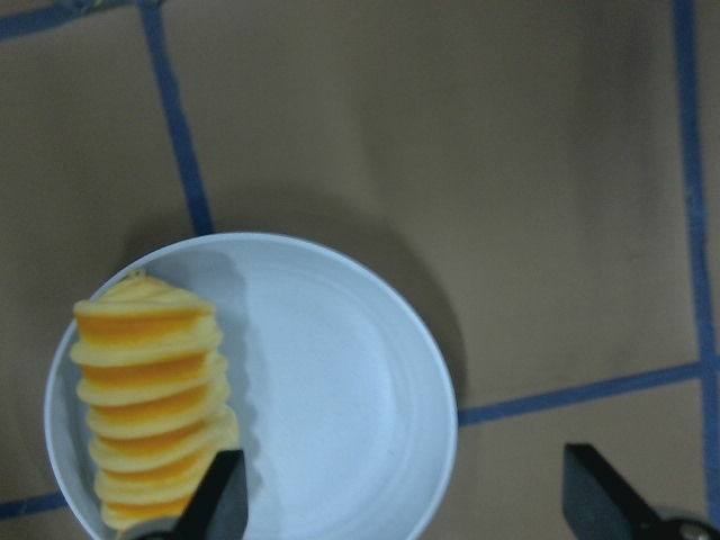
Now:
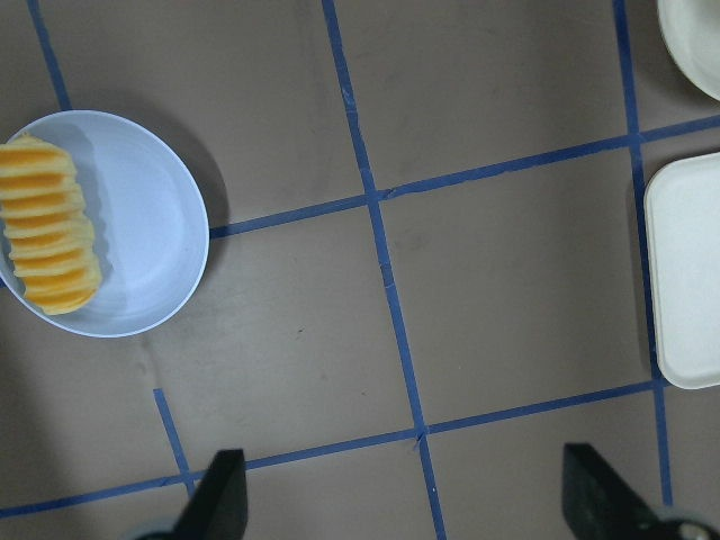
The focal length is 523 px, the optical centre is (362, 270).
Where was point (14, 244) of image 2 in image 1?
[109, 476]
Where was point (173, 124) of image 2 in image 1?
[389, 247]
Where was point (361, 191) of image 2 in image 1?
[693, 358]
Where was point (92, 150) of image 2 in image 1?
[245, 290]
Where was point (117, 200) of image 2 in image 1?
[280, 373]
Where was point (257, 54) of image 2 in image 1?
[547, 131]
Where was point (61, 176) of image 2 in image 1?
[204, 353]
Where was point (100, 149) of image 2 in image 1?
[259, 289]
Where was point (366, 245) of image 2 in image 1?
[687, 441]
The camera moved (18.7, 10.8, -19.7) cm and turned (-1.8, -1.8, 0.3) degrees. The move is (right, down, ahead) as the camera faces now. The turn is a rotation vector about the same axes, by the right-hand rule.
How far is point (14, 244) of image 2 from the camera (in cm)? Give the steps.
In image 1: (109, 476)
Lens distortion: small
Corrected for the turn = (109, 476) rotated by (1.8, 1.8, -0.3) degrees = (133, 456)
Parallax in y = 456 - 244 = 212 px
Pixels from centre = 456 - 270 = 186 px
Depth = (focal length × move down - pixels from centre × move ahead) / parallax = (523 × 10.8 - 186 × (-19.7)) / 212 = (5648.4 - (-3664.2)) / 212 = 9312.6 / 212 = 43.9 cm
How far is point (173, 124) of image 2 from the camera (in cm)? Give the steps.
In image 1: (389, 247)
Lens distortion: small
Corrected for the turn = (389, 247) rotated by (1.8, 1.8, -0.3) degrees = (405, 230)
Parallax in x = 405 - 173 = 232 px
Pixels from centre = 405 - 362 = 43 px
Depth = (focal length × move right - pixels from centre × move ahead) / parallax = (523 × 18.7 - 43 × (-19.7)) / 232 = (9780.1 - (-847.1)) / 232 = 10627.2 / 232 = 45.8 cm
